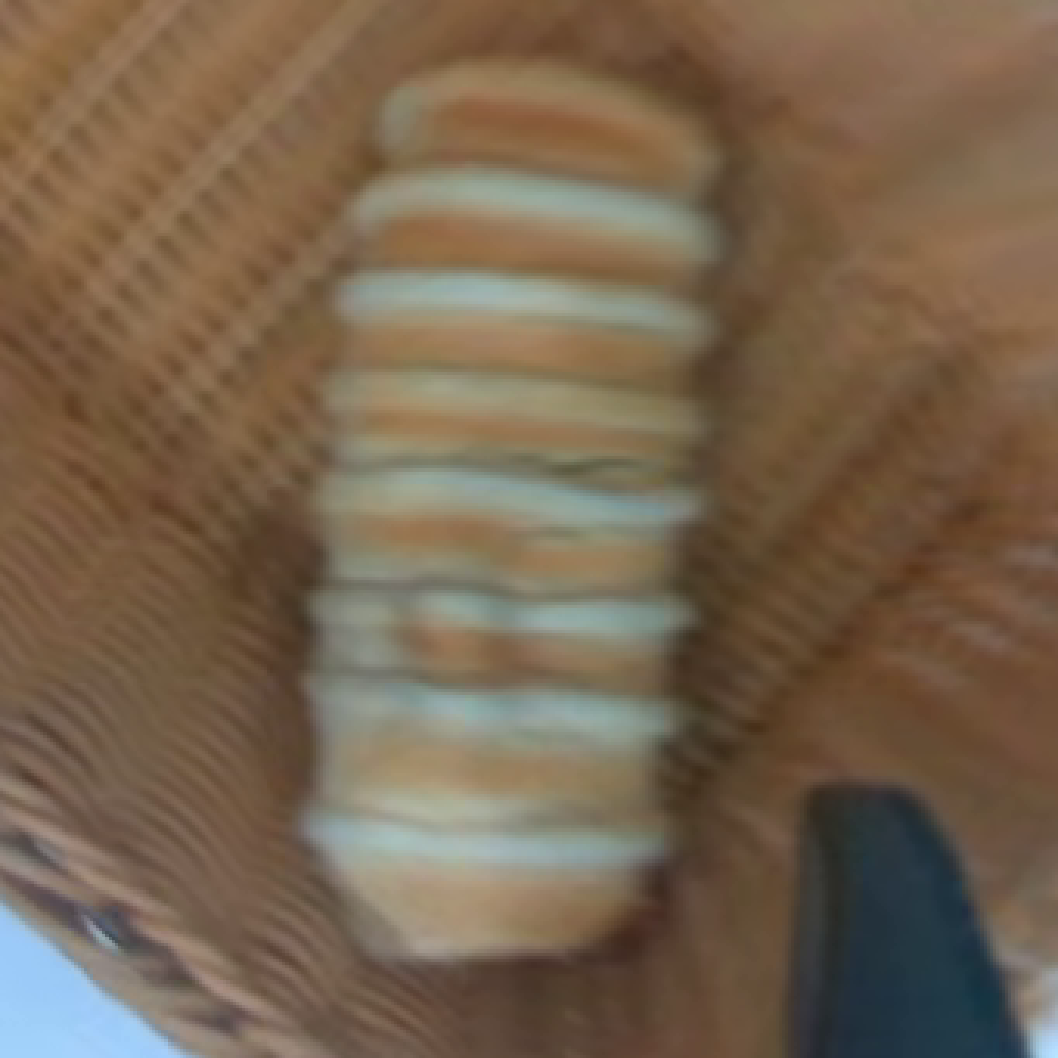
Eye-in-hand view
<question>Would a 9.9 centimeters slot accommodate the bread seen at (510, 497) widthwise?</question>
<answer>yes</answer>
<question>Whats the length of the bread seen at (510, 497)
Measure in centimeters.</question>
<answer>15</answer>
